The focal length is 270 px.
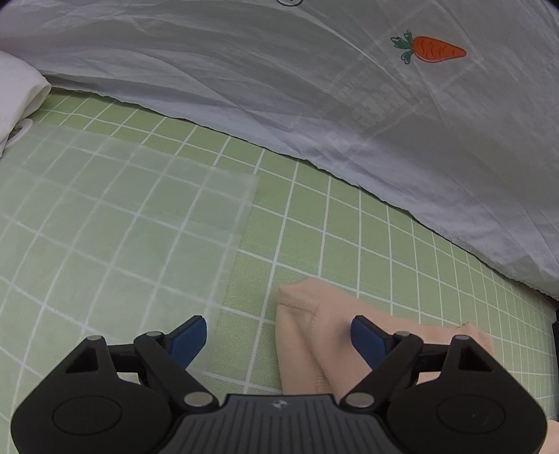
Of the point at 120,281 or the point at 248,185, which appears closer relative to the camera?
the point at 120,281

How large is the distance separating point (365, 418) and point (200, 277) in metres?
0.15

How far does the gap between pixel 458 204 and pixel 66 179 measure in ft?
1.44

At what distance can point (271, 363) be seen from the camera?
0.542ft

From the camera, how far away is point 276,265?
207 mm

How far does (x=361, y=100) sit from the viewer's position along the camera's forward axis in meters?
0.25

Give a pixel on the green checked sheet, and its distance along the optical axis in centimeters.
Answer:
(316, 223), 24.5 centimeters

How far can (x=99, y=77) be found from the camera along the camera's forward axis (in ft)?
0.76

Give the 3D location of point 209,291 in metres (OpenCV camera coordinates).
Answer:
(-0.048, 0.043, 0.178)

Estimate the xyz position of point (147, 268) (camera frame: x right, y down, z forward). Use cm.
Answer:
(-9.1, 2.7, 17.1)

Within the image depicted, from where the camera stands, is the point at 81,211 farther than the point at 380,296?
No

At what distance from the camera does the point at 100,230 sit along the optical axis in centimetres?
17.2

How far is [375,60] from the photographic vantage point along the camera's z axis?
21.7cm

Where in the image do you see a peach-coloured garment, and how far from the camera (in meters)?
(309, 341), 0.168 meters

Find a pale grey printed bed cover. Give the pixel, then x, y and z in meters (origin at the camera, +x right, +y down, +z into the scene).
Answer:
(316, 81), at (0.037, -0.150, 0.249)

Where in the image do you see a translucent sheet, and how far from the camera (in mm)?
(126, 209), 188 mm

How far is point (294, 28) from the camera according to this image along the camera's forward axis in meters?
0.21

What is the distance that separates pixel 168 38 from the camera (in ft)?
0.71

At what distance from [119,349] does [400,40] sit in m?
0.30

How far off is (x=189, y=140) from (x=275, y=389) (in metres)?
0.23

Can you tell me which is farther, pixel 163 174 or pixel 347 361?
pixel 163 174
